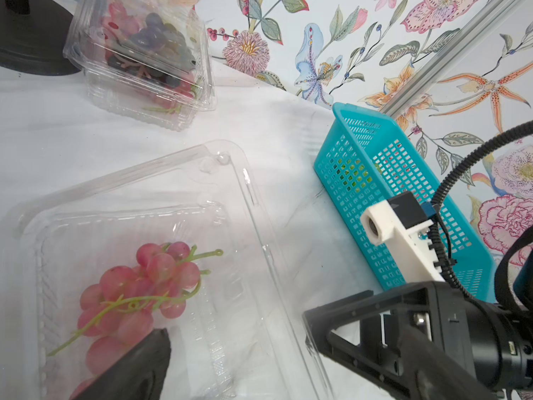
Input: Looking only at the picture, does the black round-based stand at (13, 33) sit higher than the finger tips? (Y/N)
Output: Y.
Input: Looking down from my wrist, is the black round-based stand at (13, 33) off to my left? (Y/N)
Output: Y.
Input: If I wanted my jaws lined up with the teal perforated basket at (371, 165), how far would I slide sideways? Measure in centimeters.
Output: 11.7 centimeters to the right.
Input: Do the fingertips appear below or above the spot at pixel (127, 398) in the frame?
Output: Above.
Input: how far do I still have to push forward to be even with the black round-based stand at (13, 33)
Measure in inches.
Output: Roughly 7.9 inches.
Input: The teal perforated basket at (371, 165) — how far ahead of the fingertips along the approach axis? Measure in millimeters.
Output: Roughly 256 millimeters.
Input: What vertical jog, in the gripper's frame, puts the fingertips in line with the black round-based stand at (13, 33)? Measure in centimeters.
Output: 12.3 centimeters up.
